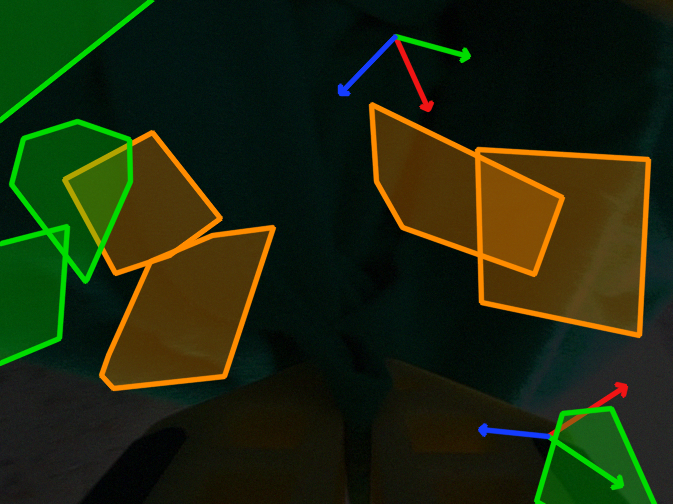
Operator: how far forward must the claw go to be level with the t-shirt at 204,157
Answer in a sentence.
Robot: Along the tool axis, the t-shirt at 204,157 sits beyond the tool tip by 2.9 cm.
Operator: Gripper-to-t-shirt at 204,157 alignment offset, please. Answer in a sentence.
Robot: Along its own axes, the gripper should go toward the t-shirt at 204,157 by 3.3 cm left and 3.5 cm up.
